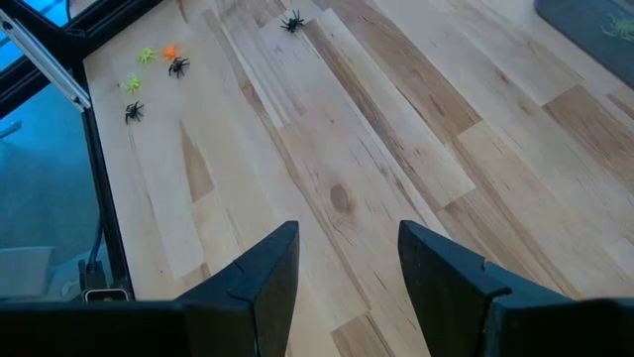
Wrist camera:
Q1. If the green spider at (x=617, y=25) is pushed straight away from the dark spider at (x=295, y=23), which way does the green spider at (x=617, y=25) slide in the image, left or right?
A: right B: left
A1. A: right

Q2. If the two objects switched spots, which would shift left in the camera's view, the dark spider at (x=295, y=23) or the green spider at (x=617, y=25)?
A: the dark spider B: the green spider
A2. B: the green spider

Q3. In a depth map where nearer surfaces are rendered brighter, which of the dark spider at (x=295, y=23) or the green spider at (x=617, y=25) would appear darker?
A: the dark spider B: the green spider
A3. A: the dark spider

